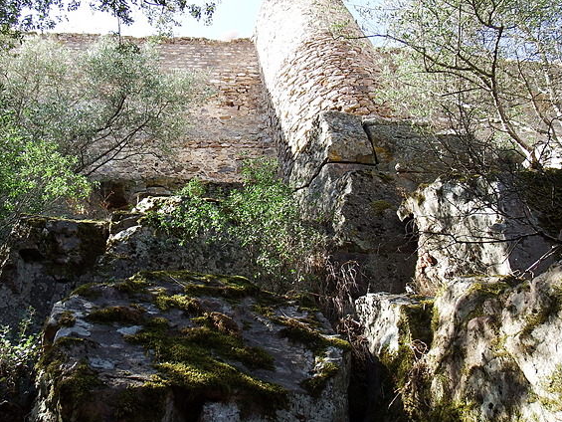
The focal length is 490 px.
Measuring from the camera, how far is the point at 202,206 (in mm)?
3969

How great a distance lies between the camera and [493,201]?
332cm

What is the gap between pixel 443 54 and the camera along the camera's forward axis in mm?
5406

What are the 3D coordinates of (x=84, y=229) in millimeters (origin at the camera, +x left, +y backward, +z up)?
(1560, -3839, -145)

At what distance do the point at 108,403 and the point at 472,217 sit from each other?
2.60 m

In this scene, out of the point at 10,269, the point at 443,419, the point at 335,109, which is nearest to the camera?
the point at 443,419

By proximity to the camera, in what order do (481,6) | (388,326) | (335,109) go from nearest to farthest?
(388,326) → (481,6) → (335,109)

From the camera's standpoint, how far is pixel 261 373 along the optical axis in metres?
2.47

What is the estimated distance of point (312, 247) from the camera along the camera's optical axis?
403cm

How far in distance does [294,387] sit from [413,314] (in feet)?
2.46

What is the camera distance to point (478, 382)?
82.2 inches

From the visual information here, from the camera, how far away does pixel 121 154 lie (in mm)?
8865

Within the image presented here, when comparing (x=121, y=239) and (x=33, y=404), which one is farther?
(x=121, y=239)

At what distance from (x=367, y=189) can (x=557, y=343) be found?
2761 mm

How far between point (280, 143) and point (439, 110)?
2.56 m

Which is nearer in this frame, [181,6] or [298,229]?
[298,229]

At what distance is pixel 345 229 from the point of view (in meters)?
4.24

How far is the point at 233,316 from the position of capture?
294 cm

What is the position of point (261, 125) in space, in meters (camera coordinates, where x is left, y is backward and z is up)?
(0.42, -10.20, 1.77)

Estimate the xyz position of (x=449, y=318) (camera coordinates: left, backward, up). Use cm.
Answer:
(-79, -240, -51)

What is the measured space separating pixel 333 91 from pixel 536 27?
2421 millimetres

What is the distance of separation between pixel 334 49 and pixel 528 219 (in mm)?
4716

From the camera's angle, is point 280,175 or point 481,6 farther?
point 280,175
